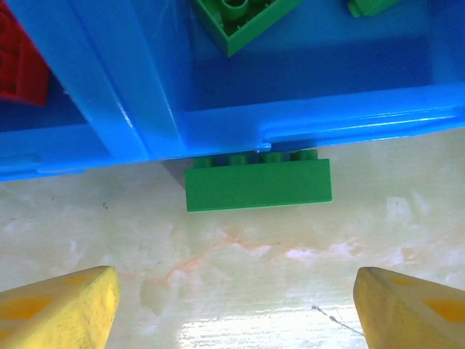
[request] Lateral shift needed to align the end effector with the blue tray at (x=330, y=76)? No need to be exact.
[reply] 0.05 meters right
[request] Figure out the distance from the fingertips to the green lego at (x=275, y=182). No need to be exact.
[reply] around 0.04 meters
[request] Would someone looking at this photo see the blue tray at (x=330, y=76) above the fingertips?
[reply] yes
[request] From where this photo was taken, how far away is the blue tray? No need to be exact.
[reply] around 0.15 meters
